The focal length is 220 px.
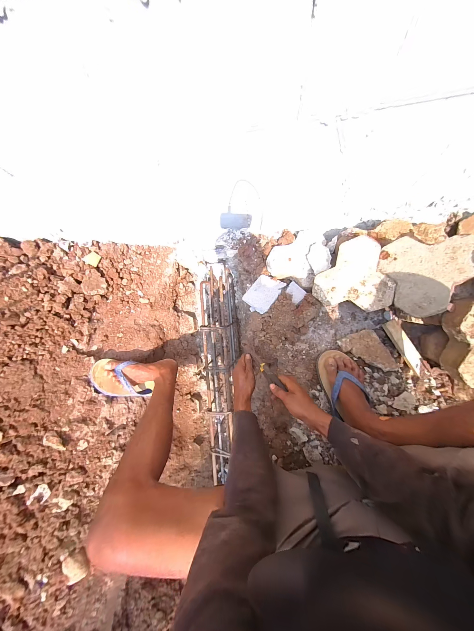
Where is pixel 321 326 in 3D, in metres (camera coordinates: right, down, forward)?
(0.261, 0.033, 0.671)

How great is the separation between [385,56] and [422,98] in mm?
124

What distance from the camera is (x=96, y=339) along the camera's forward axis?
0.746 meters

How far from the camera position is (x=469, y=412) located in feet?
1.077

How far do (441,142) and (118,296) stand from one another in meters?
0.990

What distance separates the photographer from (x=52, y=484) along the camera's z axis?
0.592 meters

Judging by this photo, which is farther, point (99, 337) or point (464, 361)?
point (99, 337)

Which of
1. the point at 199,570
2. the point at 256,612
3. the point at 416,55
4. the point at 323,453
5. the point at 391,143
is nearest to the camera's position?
the point at 256,612

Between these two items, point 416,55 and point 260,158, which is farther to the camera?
point 260,158

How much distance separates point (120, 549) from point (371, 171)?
913 millimetres

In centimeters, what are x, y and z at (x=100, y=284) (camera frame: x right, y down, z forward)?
(-47.1, -10.7, 74.5)

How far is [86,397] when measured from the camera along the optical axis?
669 millimetres

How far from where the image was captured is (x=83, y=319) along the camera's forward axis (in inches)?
28.40

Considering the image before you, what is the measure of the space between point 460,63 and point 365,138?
5.56 inches

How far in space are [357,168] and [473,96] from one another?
0.637ft

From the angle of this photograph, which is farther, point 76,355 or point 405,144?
point 76,355

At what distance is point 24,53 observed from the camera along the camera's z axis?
0.287m

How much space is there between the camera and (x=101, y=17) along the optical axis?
0.862ft

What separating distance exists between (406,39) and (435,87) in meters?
0.115

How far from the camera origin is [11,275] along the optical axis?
2.194 feet

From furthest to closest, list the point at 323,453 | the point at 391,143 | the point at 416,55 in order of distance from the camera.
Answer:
1. the point at 323,453
2. the point at 391,143
3. the point at 416,55

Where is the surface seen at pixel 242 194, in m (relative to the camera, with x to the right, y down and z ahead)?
(0.015, -0.332, 0.591)

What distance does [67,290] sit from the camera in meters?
0.701
